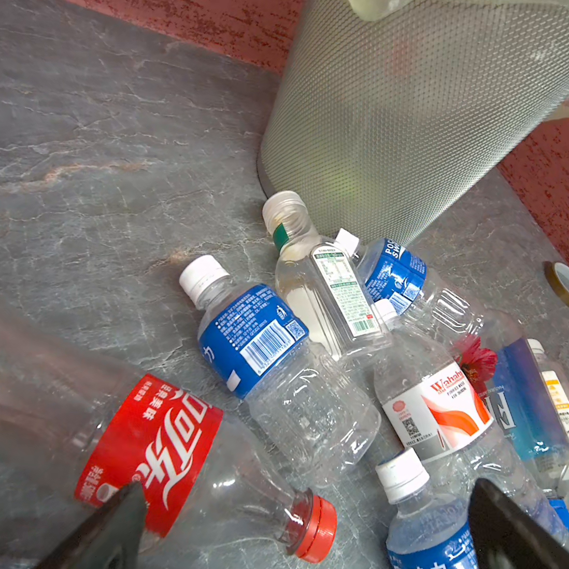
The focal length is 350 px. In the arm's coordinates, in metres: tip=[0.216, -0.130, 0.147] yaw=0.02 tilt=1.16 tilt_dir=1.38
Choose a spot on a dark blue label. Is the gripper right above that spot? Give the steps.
Dark blue label: at (256, 330)
Where the gripper would land: (214, 538)
Error right in the picture: about 0.007 m
Error up in the picture: about 0.100 m
Picture right, in the arm's axes = (cos(yaw), sin(yaw)) = (cos(0.02), sin(0.02)) = (1.000, 0.020)
Picture up, in the arm's axes = (-sin(yaw), cos(yaw)) = (-0.020, 1.000)
Move = error right * picture right + error up * picture up = 0.007 * (1.000, 0.020) + 0.100 * (-0.020, 1.000) = (0.005, 0.100) m
Goal = tip + move = (0.216, -0.130) + (0.005, 0.100) = (0.221, -0.030) m
Distance to move = sqrt(0.005^2 + 0.100^2) = 0.100 m
Lined up (within 0.02 m)? 0.100 >= 0.02, so no
